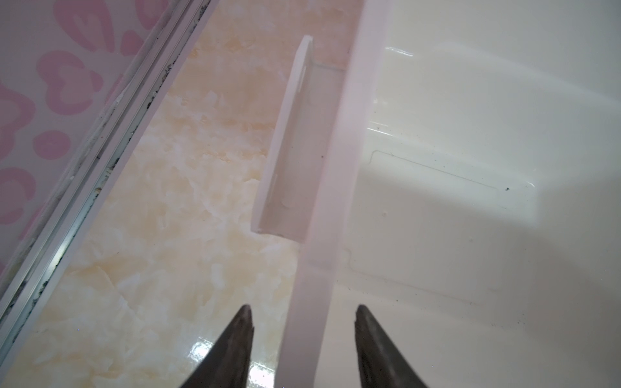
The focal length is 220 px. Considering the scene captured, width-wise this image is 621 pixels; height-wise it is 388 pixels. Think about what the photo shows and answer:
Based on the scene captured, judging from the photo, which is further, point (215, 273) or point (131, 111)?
point (131, 111)

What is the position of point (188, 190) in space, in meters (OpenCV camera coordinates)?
(-0.126, -0.003, 0.240)

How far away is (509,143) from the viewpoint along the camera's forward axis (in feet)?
0.75

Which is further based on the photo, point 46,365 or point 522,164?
point 522,164

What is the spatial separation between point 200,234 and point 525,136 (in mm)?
345

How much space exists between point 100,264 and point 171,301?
0.08m

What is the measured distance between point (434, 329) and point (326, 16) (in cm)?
38.3

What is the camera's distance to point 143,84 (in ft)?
0.93

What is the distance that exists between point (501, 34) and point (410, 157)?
140 millimetres

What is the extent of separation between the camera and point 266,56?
0.27 meters

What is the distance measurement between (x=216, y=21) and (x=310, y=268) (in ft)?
1.01

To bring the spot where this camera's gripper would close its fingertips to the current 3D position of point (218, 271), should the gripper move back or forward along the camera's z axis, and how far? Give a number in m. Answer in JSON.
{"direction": "forward", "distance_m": 0.140}

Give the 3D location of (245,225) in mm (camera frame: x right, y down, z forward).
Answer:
(-64, 34, 242)

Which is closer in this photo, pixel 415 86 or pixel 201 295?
pixel 415 86

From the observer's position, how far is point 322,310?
7.5 cm

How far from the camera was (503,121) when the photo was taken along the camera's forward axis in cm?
20.3

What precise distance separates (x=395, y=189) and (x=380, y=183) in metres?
0.02

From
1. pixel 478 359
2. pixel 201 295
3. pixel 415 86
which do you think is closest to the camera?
pixel 415 86

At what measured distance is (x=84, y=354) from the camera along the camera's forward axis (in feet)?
0.70

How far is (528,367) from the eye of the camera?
247 mm

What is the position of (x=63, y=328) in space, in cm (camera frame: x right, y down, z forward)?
(-23.6, 12.5, 21.4)

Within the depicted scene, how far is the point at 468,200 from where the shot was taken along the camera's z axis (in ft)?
0.88

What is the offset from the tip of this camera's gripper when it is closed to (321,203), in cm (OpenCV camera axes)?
(0.7, -4.7, -1.5)

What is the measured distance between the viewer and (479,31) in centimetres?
13.9

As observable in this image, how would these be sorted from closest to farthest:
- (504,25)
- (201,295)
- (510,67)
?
(504,25) → (510,67) → (201,295)

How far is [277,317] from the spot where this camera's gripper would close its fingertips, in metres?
0.16

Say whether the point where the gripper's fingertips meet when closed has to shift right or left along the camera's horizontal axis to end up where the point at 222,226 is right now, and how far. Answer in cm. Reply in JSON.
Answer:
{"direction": "left", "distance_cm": 8.8}
